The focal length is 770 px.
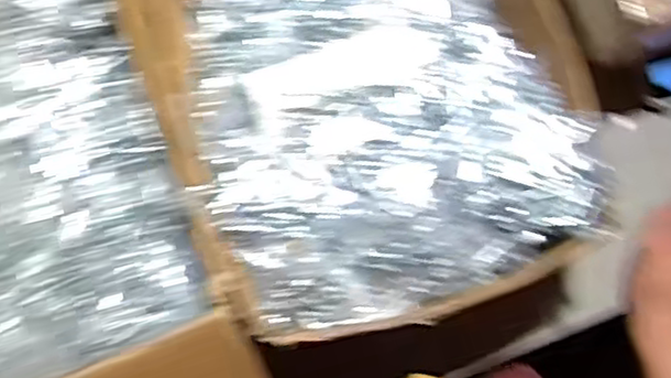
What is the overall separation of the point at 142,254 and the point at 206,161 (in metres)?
0.078

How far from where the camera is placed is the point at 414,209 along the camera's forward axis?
52.7cm

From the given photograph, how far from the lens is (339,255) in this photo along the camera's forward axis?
1.722ft

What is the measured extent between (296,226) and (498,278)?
0.145 meters

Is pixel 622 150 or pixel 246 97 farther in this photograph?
pixel 622 150

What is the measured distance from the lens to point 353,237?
52.6cm

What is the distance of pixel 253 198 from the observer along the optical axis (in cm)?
52.6

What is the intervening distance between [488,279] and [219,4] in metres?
0.305

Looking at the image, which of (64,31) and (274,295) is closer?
(274,295)

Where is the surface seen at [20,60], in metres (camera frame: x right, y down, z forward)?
(-0.232, -0.096, 0.580)

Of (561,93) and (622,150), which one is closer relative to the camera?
(561,93)

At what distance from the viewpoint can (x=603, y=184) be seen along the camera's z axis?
1.675 feet

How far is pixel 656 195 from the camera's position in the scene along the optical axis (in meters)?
0.623

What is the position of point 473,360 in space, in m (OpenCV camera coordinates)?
(0.111, 0.136, 0.617)

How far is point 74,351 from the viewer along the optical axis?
0.538 meters

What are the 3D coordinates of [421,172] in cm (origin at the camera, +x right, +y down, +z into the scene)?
(6.1, -1.2, 53.1)

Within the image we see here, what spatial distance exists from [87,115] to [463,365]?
0.348 m

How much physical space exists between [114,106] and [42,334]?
0.166 m

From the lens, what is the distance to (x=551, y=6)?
1.790 feet

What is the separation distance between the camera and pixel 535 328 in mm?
611

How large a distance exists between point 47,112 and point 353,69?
226mm
